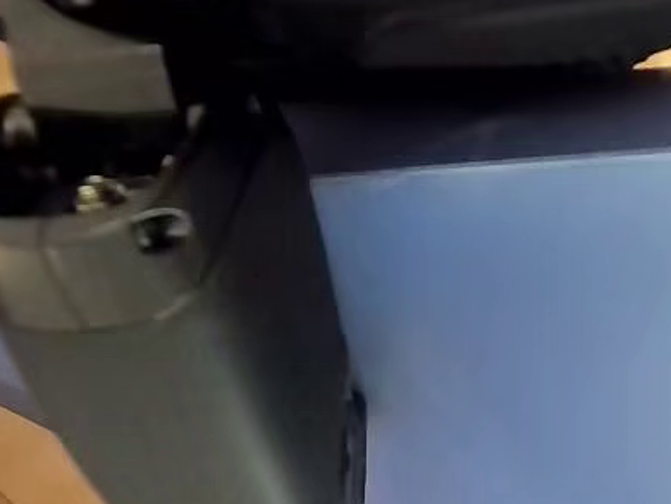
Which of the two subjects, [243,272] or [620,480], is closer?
[243,272]

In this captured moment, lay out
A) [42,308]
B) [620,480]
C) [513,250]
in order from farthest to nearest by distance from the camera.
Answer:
[620,480]
[513,250]
[42,308]

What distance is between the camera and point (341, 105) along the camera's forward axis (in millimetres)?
82

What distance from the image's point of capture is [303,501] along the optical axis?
74 mm

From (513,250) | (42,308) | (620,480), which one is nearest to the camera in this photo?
(42,308)

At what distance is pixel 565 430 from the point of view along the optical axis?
0.313ft

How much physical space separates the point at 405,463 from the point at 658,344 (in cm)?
5.5

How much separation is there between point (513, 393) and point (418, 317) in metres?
0.024

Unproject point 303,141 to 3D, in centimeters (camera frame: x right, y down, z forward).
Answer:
(-0.5, -1.7, 8.1)

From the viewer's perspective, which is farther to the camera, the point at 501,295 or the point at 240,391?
the point at 501,295

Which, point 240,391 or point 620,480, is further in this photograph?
point 620,480

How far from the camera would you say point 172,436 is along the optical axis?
0.065 m

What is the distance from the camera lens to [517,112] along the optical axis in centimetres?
7.6

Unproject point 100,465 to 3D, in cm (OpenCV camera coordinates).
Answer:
(-2.8, 2.6, 6.9)

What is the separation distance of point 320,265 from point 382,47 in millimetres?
34

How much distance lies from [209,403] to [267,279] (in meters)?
0.015

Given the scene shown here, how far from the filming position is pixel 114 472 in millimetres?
69

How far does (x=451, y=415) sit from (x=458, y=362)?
0.014 metres

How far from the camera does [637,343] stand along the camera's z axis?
82 mm

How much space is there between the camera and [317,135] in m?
0.081

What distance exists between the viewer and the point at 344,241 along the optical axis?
0.267 feet

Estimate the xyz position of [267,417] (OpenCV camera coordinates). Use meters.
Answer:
(-0.008, 0.020, 0.065)

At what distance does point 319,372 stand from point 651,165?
55 mm
